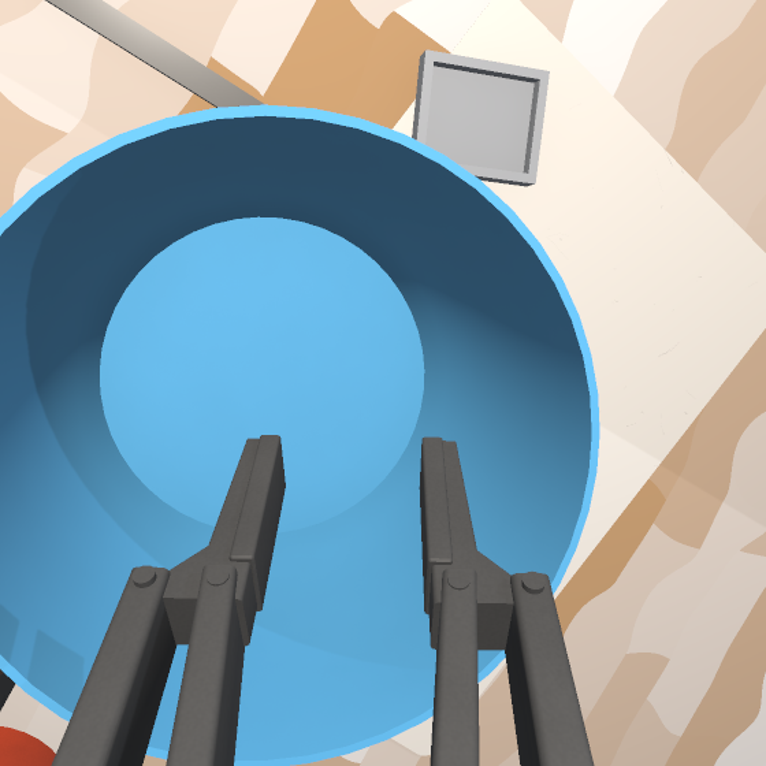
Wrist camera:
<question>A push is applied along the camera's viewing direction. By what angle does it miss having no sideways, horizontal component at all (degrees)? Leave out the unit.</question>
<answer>15</answer>
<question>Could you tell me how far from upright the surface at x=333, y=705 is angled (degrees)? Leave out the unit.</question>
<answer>1</answer>
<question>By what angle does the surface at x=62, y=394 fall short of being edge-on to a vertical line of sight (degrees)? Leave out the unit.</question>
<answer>11</answer>
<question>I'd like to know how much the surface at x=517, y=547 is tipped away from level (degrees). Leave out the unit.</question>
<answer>89</answer>
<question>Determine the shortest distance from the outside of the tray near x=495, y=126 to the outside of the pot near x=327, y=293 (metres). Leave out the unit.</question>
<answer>0.047</answer>
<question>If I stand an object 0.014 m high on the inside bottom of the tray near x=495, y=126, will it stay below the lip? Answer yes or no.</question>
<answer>No.</answer>
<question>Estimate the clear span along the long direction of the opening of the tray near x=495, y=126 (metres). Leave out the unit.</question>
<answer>0.062</answer>
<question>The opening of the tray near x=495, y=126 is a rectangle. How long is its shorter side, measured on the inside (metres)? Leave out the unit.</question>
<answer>0.052</answer>
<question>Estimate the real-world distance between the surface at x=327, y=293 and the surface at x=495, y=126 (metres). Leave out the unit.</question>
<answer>0.136</answer>
